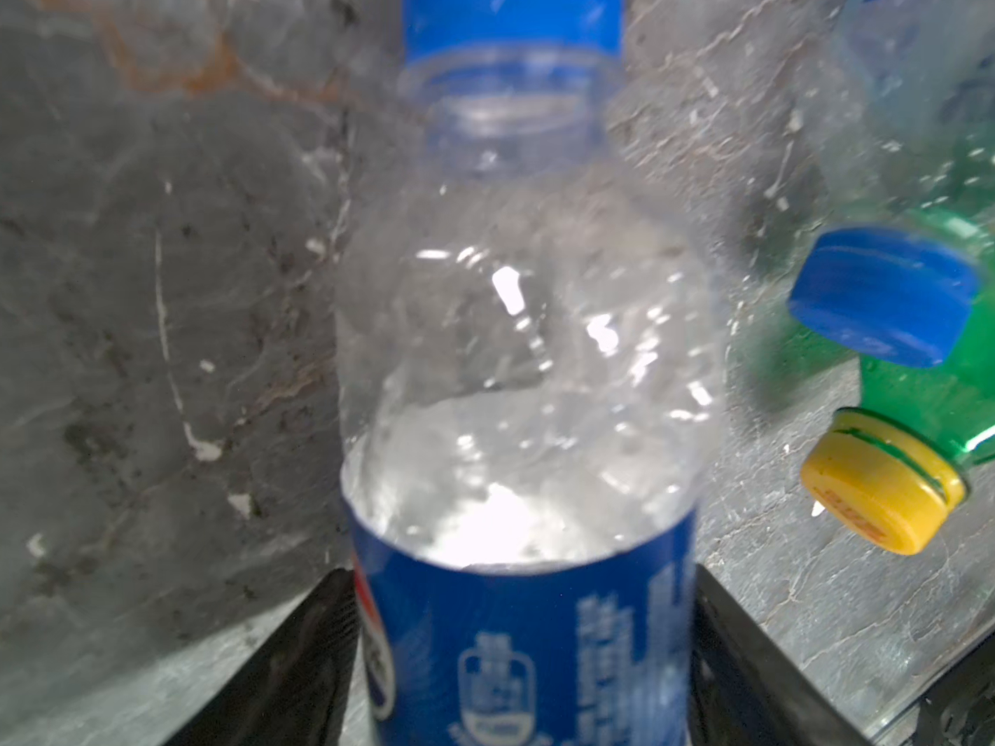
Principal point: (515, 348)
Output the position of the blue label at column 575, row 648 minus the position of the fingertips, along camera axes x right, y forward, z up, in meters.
(0.008, -0.033, 0.012)
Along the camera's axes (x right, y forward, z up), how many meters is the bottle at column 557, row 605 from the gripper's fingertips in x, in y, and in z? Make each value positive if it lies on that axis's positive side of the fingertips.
(0.006, -0.034, 0.018)
